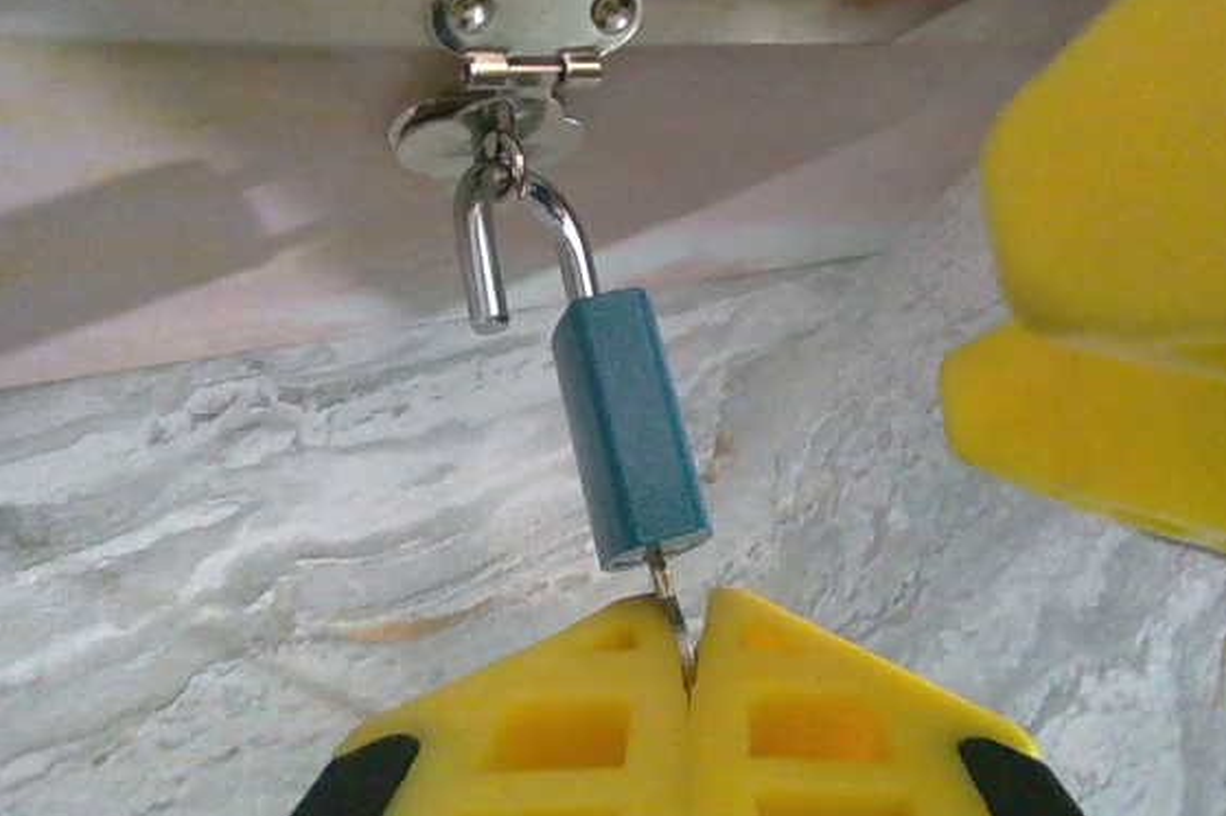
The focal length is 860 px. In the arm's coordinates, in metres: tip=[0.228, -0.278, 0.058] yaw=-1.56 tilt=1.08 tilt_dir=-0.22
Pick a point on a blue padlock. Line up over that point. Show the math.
Blue padlock: pixel (631, 425)
Going straight down, the gripper lands at: (686, 650)
Offset right in the image ≈ -0.015 m
Offset up in the image ≈ 0.014 m
Image right, in the arm's axes = (cos(yaw), sin(yaw)) = (cos(-1.56), sin(-1.56)) = (0.011, -1.000)
Image up, in the arm's axes = (-sin(yaw), cos(yaw)) = (1.000, 0.011)
Move = offset right * image right + offset up * image up = -0.015 * (0.011, -1.000) + 0.014 * (1.000, 0.011) = (0.014, 0.015) m
Goal = tip + move = (0.228, -0.278) + (0.014, 0.015) = (0.242, -0.263) m
Distance to move = sqrt(0.014^2 + 0.015^2) = 0.021 m
Already lined up (within 0.02 m)? 0.021 >= 0.02, so no
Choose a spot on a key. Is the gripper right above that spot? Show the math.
Key: pixel (668, 593)
Going straight down, the gripper lands at: (686, 650)
Offset right in the image ≈ -0.006 m
Offset up in the image ≈ 0.003 m
Image right, in the arm's axes = (cos(yaw), sin(yaw)) = (cos(-1.56), sin(-1.56)) = (0.011, -1.000)
Image up, in the arm's axes = (-sin(yaw), cos(yaw)) = (1.000, 0.011)
Move = offset right * image right + offset up * image up = -0.006 * (0.011, -1.000) + 0.003 * (1.000, 0.011) = (0.003, 0.006) m
Goal = tip + move = (0.228, -0.278) + (0.003, 0.006) = (0.231, -0.272) m
Distance to move = sqrt(0.003^2 + 0.006^2) = 0.007 m
Lined up (within 0.02 m)? 0.007 < 0.02, so yes
